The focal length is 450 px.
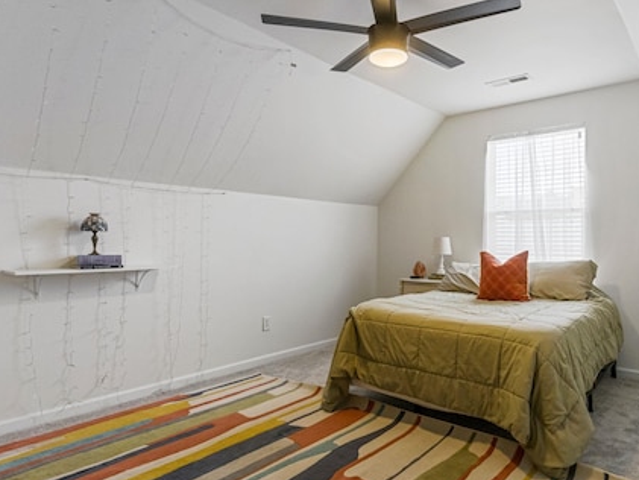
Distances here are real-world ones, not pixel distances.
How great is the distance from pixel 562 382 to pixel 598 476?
0.44 metres

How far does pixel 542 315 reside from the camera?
2.66m

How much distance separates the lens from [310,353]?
4535mm

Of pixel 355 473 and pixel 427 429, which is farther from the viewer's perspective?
pixel 427 429

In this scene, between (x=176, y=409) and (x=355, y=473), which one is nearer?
(x=355, y=473)

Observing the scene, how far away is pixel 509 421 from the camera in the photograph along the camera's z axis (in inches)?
83.2

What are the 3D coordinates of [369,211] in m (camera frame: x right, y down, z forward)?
(0.61, -0.34, 5.29)

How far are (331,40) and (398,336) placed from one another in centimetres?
195

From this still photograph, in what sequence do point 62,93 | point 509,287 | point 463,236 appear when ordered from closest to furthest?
point 62,93
point 509,287
point 463,236

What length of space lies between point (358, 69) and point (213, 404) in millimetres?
2685

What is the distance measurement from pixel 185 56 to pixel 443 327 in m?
2.23

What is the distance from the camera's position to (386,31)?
84.1 inches

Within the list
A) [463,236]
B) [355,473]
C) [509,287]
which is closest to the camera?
[355,473]

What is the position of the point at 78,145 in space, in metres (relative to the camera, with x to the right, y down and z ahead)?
(-1.48, -0.59, 2.92)

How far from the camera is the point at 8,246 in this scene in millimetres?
2818

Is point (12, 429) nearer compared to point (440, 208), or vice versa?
point (12, 429)

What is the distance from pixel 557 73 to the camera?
3.38m

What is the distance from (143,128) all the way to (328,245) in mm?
2310

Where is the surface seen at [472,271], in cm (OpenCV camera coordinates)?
(139, 28, 391)

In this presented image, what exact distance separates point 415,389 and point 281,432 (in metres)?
0.82

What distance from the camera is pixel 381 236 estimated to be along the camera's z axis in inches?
210

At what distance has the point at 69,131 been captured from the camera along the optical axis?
2.81m

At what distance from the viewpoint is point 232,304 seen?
394 centimetres
